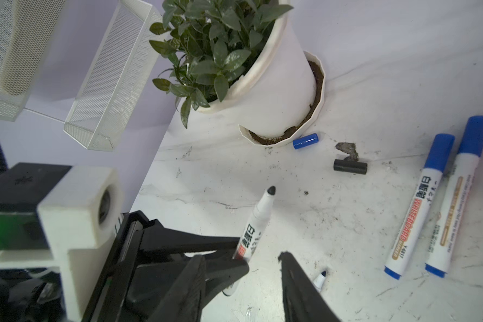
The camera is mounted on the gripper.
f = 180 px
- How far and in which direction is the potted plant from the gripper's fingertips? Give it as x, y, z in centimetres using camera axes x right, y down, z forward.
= (-2.8, -16.0, 8.9)
